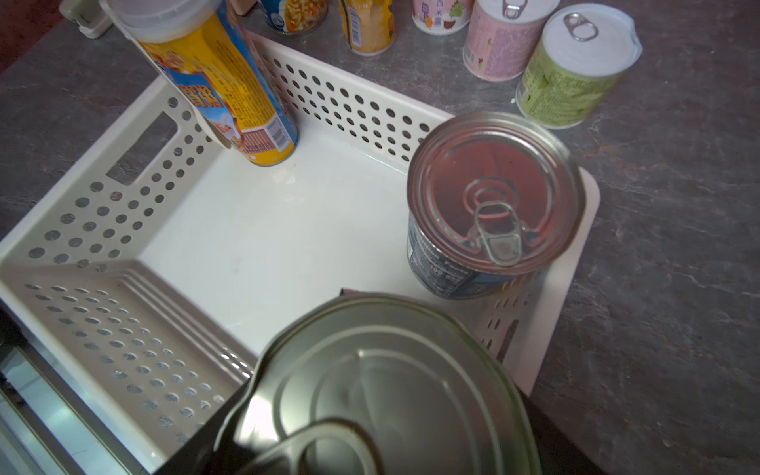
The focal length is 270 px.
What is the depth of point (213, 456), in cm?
6.2
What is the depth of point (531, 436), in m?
0.064
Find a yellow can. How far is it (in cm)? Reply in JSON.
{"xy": [365, 15], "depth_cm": 28.2}
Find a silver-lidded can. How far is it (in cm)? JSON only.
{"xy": [494, 185], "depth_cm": 13.9}
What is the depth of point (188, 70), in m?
0.183
